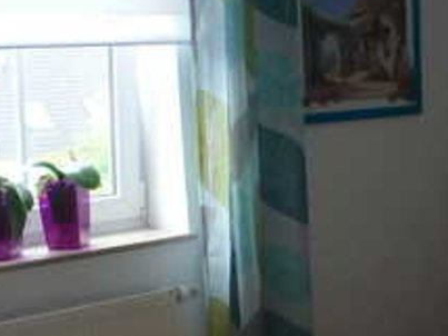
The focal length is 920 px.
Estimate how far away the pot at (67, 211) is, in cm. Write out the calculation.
Edges: (63, 180), (63, 252)
True span ≈ 21.3 cm
Apparent span = 252 − 180 = 72 px
Depth = focal length × true span / apparent span = 920 × 21.3 / 72 = 272.2 cm
